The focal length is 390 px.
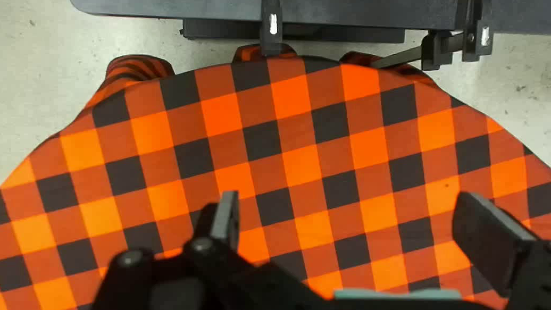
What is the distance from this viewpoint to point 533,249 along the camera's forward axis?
118 mm

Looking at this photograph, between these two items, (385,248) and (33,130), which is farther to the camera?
(33,130)

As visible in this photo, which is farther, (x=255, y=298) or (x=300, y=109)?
(x=300, y=109)

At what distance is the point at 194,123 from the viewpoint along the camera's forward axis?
1.458 feet

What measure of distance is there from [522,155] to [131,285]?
0.498 meters

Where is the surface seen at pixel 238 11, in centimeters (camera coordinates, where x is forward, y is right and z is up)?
(42.8, -4.0, 15.7)

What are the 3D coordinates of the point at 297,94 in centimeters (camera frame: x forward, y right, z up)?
(44.3, 2.4, 6.8)

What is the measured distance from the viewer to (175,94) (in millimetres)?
438

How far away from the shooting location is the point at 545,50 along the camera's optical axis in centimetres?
114.5

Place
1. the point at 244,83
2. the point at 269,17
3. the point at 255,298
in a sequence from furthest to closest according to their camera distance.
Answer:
1. the point at 244,83
2. the point at 269,17
3. the point at 255,298

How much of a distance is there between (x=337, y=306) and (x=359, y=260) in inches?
16.52

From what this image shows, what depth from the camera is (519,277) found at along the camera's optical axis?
9.6cm

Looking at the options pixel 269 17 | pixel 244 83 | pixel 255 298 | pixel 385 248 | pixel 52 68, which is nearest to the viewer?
pixel 255 298

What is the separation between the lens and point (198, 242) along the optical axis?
0.376 ft

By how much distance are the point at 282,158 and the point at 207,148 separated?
0.088 m

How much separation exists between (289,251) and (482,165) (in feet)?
0.829

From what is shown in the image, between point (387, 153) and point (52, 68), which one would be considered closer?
point (387, 153)

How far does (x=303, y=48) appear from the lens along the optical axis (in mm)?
1057

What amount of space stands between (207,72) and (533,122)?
3.707 feet

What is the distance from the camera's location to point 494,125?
1.508 ft

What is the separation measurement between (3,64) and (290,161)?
1.016 m

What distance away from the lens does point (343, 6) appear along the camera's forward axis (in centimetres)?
43.1

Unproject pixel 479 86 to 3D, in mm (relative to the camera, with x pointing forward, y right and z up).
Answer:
(1153, 596, 200)
